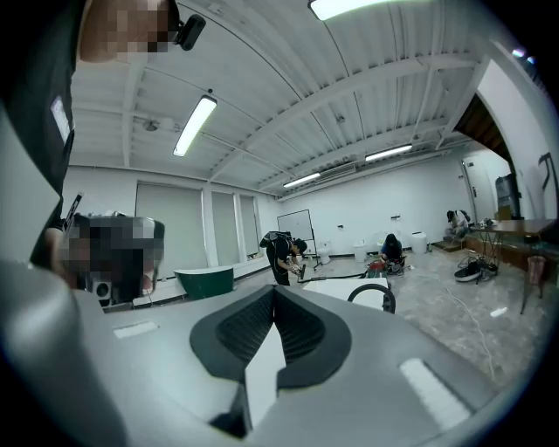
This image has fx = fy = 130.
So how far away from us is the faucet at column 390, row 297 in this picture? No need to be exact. Approximately 0.4m
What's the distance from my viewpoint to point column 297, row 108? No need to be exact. Approximately 1.6m
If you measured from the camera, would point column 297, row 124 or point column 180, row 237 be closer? Point column 297, row 124
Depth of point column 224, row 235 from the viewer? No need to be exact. Approximately 3.6m
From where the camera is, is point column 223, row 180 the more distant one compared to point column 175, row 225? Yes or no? Yes
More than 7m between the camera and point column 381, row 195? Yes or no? No
